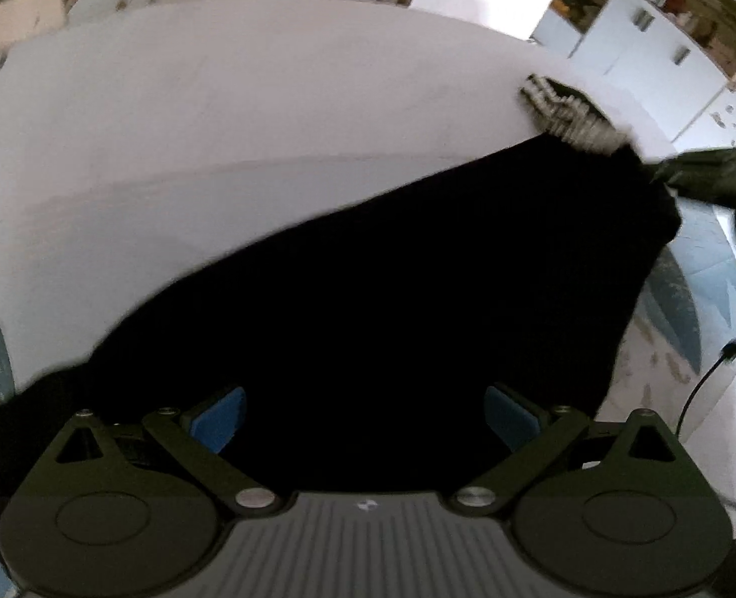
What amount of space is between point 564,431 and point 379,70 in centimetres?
31.6

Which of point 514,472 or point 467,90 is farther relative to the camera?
point 467,90

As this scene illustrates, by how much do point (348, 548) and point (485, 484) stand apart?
0.030 m

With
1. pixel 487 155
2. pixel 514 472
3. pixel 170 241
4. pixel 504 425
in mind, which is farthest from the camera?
pixel 487 155

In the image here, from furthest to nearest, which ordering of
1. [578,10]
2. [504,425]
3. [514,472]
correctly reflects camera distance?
1. [578,10]
2. [504,425]
3. [514,472]

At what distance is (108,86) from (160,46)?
0.068 m

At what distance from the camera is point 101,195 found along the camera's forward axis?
7.20 inches

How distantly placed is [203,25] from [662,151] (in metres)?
0.664

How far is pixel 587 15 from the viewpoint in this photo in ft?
5.464

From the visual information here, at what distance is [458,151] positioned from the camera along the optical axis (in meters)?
0.266

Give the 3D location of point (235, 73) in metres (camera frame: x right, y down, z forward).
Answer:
(-0.107, -0.181, 0.249)

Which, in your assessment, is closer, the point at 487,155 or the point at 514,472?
the point at 514,472

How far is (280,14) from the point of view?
305 millimetres

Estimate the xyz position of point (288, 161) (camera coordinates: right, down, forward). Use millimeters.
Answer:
(-50, -87, 223)

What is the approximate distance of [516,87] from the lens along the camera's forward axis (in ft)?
1.136

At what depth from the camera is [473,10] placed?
3.105ft

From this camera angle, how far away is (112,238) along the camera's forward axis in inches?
6.90

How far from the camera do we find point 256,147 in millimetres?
222

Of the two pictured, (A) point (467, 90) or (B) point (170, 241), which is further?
(A) point (467, 90)

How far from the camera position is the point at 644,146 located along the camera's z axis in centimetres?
41.1

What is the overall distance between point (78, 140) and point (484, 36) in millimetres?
479

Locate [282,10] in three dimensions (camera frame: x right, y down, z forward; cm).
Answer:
(-9.3, -31.0, 30.9)

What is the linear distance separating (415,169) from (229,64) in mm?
182
